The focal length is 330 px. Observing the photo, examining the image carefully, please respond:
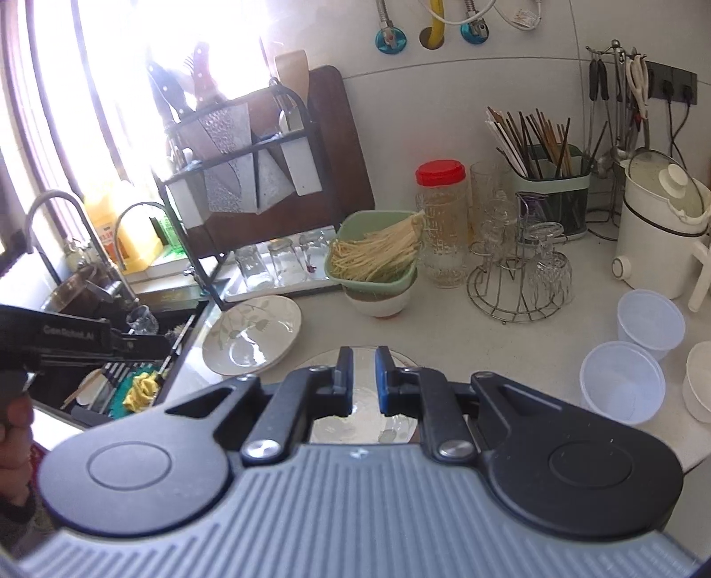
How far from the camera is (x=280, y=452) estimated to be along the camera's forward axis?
5.4 centimetres

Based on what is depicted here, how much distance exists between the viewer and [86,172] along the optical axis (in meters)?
0.77

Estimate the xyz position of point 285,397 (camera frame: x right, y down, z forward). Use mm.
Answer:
(-19, 31, 78)

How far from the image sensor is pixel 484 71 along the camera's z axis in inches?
19.78

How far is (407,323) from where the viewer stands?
1.650 feet

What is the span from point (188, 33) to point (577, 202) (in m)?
0.87

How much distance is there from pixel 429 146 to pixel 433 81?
130 millimetres

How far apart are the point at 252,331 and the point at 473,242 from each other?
41.1 cm

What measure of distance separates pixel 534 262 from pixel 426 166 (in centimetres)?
27.2

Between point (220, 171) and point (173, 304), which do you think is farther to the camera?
point (173, 304)

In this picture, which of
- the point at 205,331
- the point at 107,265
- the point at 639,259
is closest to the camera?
the point at 639,259

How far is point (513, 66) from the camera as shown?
48.7cm

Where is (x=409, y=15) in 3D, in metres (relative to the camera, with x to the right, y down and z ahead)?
(0.086, -0.459, 0.451)

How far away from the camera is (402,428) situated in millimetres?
350

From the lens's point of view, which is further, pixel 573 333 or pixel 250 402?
pixel 573 333

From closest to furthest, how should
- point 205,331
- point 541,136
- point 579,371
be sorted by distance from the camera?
point 579,371
point 541,136
point 205,331

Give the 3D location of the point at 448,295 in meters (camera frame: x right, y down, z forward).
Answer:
(0.145, 0.036, 0.534)

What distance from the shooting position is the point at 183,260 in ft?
2.68

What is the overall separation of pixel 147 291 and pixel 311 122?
2.330 feet

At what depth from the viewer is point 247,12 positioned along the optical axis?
460 millimetres

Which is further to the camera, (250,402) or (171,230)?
(171,230)

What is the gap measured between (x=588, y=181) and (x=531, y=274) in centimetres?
26.8

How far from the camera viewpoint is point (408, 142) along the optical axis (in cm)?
59.5
